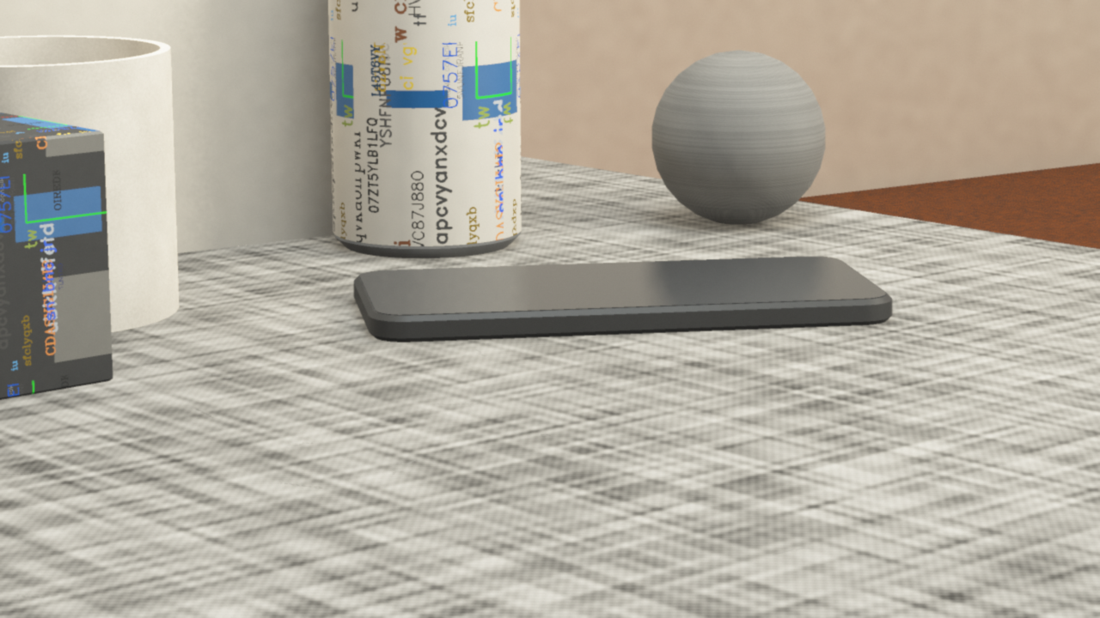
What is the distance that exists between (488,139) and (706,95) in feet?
0.285

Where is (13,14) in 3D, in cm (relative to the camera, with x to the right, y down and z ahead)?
(-17.7, -9.7, 94.3)

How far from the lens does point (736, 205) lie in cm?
102.0

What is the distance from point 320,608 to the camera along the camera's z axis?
23.04 inches

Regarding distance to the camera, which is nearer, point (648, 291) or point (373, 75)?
point (648, 291)

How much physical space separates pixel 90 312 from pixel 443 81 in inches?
8.41

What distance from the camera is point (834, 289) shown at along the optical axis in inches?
34.48

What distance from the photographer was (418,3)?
958 millimetres

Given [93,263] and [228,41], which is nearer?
[93,263]

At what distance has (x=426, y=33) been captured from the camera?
3.148 ft

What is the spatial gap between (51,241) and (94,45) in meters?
0.156

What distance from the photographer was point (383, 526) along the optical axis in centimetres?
64.6

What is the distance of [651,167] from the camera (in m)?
4.960

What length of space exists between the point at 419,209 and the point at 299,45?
81 millimetres

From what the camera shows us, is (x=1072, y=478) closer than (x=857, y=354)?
Yes

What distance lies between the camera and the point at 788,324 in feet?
2.814

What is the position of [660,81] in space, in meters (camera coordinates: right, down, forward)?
(0.191, -0.393, 4.941)
